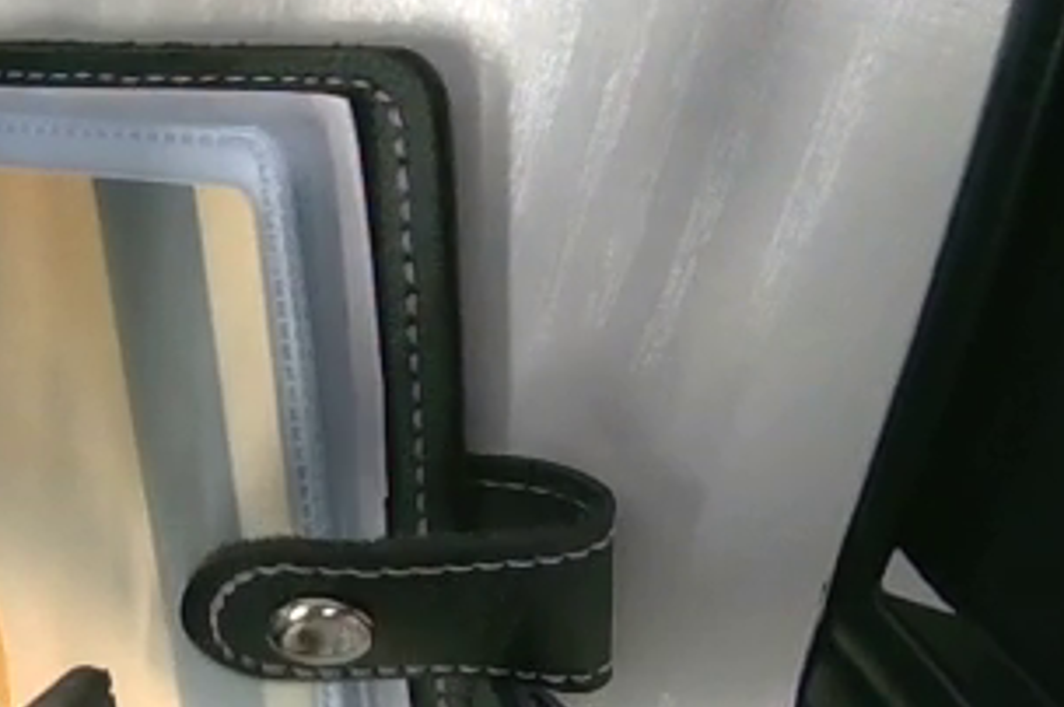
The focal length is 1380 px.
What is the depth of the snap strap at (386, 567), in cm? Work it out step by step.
True span ≈ 4.0 cm
Edges: (206, 559), (609, 577)
Span in the image = √((609 − 206)² + (577 − 559)²) = 403 px
Depth = focal length × true span ÷ span in the image = 1380 × 4.0 ÷ 403 = 13.7 cm
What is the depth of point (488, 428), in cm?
13.6
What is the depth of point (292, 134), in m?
0.124
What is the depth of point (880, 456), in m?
0.114
